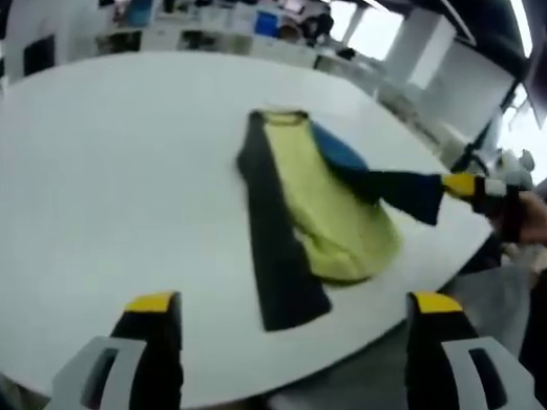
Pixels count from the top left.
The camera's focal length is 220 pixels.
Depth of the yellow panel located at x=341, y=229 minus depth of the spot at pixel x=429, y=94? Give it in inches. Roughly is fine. -132
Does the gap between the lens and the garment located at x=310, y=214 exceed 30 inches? No
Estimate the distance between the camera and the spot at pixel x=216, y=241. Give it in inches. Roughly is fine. 11
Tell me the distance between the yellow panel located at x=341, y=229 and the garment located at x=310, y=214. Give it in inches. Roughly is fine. 2
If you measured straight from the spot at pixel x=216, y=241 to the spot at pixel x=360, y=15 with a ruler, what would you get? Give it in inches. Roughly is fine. 259
